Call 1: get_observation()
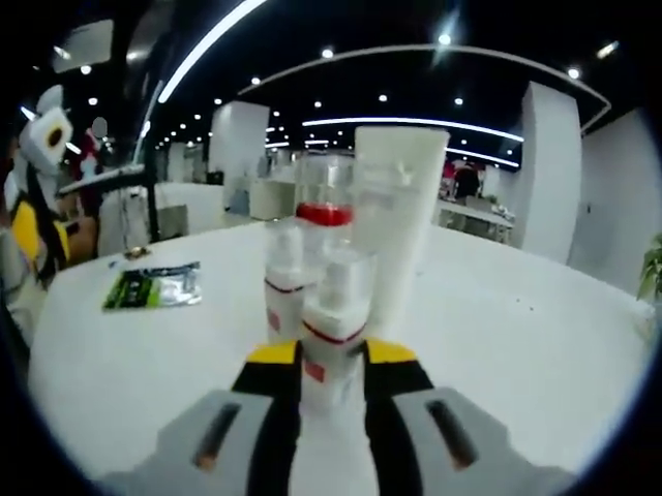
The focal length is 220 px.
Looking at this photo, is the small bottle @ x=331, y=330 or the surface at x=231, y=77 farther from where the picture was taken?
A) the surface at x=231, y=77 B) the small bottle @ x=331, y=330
A
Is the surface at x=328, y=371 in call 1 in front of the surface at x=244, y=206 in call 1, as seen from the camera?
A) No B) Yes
B
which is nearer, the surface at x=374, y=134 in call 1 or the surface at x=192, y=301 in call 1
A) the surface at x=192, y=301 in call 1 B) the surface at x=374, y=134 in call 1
B
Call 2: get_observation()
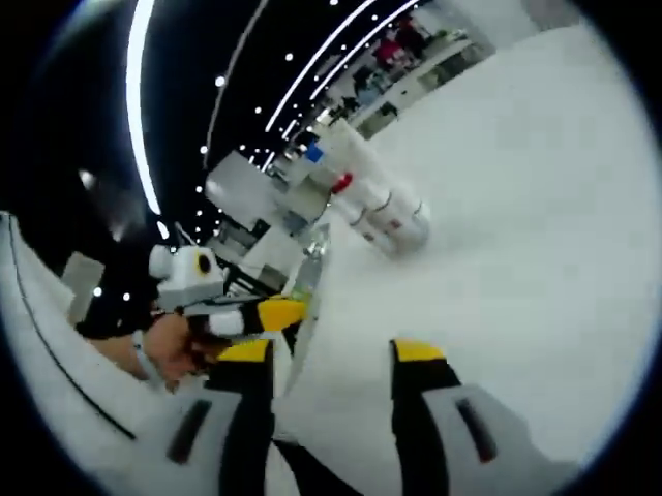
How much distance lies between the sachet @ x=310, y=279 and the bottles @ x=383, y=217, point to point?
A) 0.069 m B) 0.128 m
B
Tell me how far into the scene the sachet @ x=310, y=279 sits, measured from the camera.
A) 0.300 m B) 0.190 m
B
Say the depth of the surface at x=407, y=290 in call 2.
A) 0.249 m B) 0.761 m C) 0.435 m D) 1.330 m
A
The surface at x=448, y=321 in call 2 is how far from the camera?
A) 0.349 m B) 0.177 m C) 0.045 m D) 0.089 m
B
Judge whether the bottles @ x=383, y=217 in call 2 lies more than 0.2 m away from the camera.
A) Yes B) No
A
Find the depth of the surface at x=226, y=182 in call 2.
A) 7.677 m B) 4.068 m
B
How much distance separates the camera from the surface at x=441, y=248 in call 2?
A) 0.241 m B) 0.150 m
A
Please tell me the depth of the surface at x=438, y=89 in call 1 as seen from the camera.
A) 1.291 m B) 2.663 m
B
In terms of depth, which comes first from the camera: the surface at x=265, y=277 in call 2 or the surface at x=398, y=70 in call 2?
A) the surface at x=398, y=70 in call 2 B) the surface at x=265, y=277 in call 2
B
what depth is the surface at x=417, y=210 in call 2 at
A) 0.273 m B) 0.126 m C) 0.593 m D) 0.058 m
A
